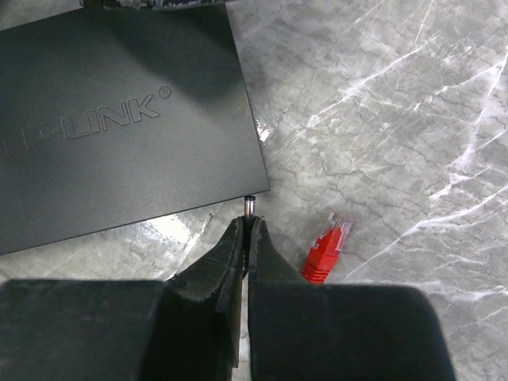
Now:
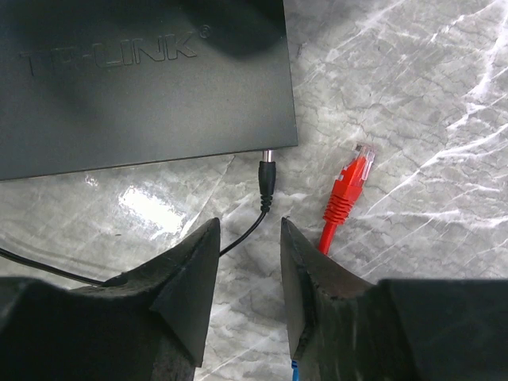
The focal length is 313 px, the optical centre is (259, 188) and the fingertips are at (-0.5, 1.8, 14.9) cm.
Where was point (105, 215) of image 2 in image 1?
[84, 267]
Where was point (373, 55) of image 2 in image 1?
[355, 123]
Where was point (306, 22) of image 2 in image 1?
[288, 88]
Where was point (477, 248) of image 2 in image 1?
[459, 321]
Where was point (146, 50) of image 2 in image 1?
[111, 116]
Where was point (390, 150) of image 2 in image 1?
[370, 217]
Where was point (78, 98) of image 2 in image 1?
[53, 170]
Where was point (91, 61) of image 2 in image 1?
[61, 134]
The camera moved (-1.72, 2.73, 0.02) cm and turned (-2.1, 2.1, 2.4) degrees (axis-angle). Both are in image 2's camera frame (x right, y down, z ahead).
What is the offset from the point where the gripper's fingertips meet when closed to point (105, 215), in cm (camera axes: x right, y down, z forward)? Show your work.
Match in image 1: (84, 267)
Lens distortion: small
Corrected for the turn = (84, 267) rotated by (2.1, -2.1, -2.4) degrees = (74, 264)
Disparity in y = 264 − 215 = 49 px
Pixels from centre = 264 − 188 = 76 px
Depth = (focal length × move down − pixels from centre × move ahead) / disparity = (313 × 2.73 − 76 × 0.02) / 49 = (854.49 − 1.52) / 49 = 852.97 / 49 = 17.4 cm
Right of the camera = (x − centre x) × depth / focal length = (105 − 259) × 17.4 / 313 = -8.6 cm
Down from the camera = (y − centre y) × depth / focal length = (215 − 188) × 17.4 / 313 = 1.5 cm
From the fingertips = (right, down, depth) − fingertips = (-8.6, 1.5, 17.4) − (-0.5, 1.8, 14.9) = (-8.1, -0.3, 2.5) cm
Between the fingers? no
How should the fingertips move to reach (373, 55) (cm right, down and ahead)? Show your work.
Match in image 1: (355, 123)
Lens distortion: small
Corrected for the turn = (355, 123) rotated by (2.1, -2.1, -2.4) degrees = (340, 108)
Disparity in y = 108 − 55 = 53 px
Pixels from centre = 108 − 188 = -80 px
Depth = (focal length × move down − pixels from centre × move ahead) / disparity = (313 × 2.73 − (-80) × 0.02) / 53 = (854.49 − (-1.6)) / 53 = 856.09 / 53 = 16.2 cm
Right of the camera = (x − centre x) × depth / focal length = (373 − 259) × 16.2 / 313 = 5.9 cm
Down from the camera = (y − centre y) × depth / focal length = (55 − 188) × 16.2 / 313 = -6.9 cm
From the fingertips = (right, down, depth) − fingertips = (5.9, -6.9, 16.2) − (-0.5, 1.8, 14.9) = (6.4, -8.7, 1.3) cm
Between the fingers? no
